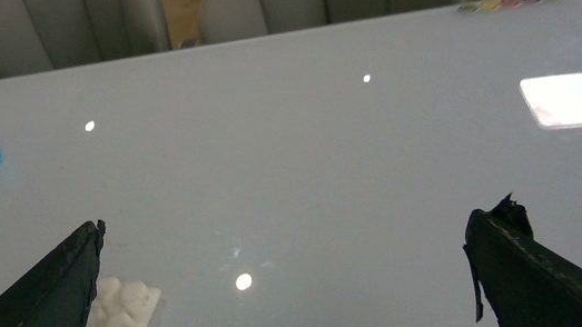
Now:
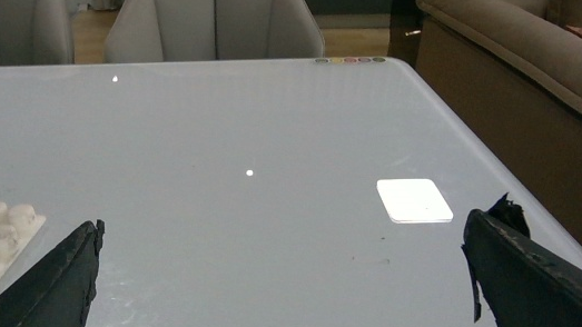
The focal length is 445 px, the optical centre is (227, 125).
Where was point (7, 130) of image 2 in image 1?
[112, 154]
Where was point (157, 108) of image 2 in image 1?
[265, 108]
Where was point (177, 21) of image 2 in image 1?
out of view
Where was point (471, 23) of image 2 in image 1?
out of view
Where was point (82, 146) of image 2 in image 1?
[189, 173]
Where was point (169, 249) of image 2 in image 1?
out of view
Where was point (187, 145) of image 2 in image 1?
[306, 166]
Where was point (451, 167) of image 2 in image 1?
out of view
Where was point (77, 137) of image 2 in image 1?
[182, 160]
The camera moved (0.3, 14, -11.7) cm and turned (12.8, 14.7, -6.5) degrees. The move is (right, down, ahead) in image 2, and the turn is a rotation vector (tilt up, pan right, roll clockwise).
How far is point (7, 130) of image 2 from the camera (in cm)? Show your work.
In image 1: (112, 154)
Lens distortion: small
Without the rotation = (112, 154) rotated by (-12.8, -14.7, 6.5) degrees = (-39, 244)
Shift in y = 244 - 130 = 114 px
Pixels from centre = 244 - 125 = 119 px
Depth = (focal length × move down - pixels from centre × move ahead) / shift = (445 × 14 - 119 × (-11.7)) / 114 = (6230 - (-1392.3)) / 114 = 7622.3 / 114 = 66.9 cm
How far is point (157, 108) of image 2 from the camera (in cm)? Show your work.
In image 1: (265, 108)
Lens distortion: small
Without the rotation = (265, 108) rotated by (-12.8, -14.7, 6.5) degrees = (145, 207)
Shift in y = 207 - 108 = 99 px
Pixels from centre = 207 - 125 = 82 px
Depth = (focal length × move down - pixels from centre × move ahead) / shift = (445 × 14 - 82 × (-11.7)) / 99 = (6230 - (-959.4)) / 99 = 7189.4 / 99 = 72.6 cm
